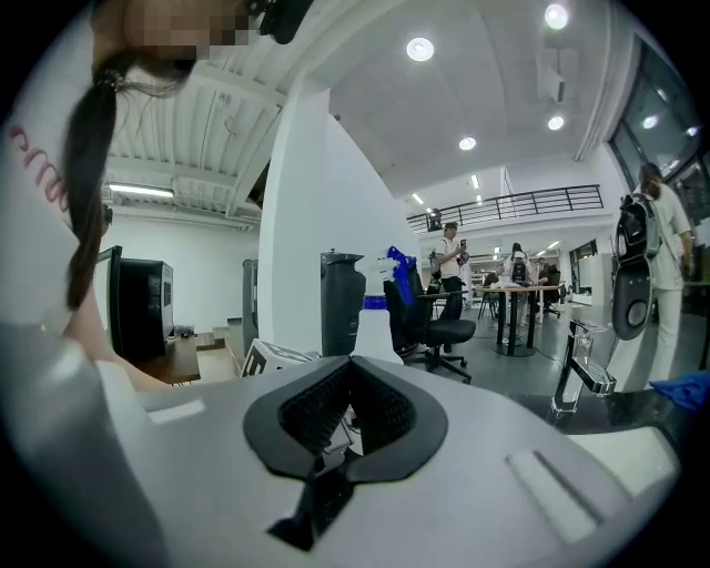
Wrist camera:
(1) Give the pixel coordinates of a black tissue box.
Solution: I can't see the black tissue box here.
(2) Locate the bottle with one point.
Solution: (373, 327)
